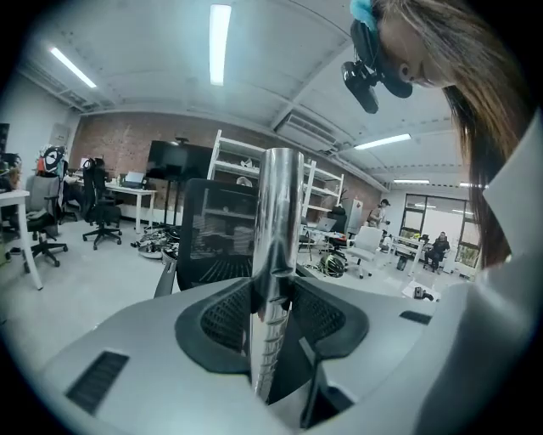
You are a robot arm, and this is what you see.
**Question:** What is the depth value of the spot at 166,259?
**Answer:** The camera is separated from the spot at 166,259 by 50.4 inches.

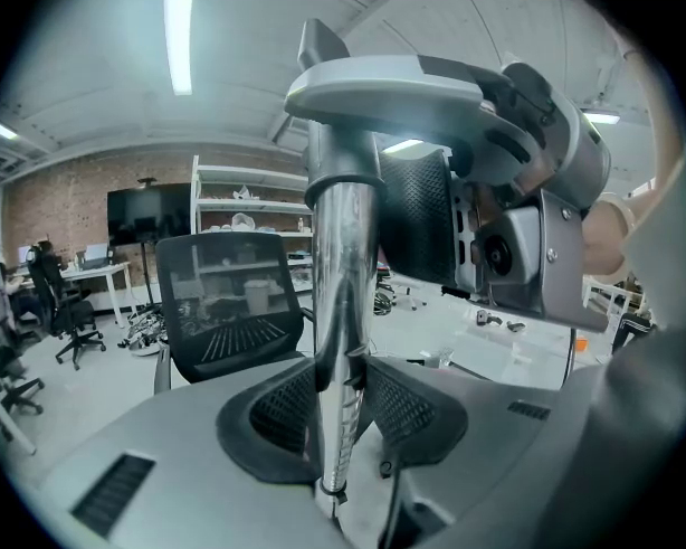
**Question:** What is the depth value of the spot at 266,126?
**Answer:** The camera is separated from the spot at 266,126 by 90.1 inches.

